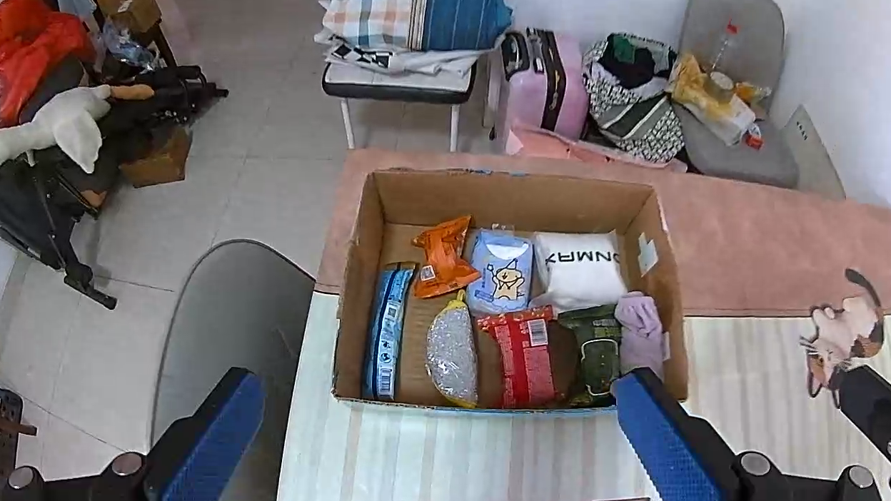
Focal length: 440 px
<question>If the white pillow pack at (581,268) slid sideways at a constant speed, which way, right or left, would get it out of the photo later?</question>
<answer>left</answer>
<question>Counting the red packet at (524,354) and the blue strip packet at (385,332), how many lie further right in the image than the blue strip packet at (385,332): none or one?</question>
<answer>one</answer>
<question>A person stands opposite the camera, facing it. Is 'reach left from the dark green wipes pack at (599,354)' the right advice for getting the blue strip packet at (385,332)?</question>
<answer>no</answer>
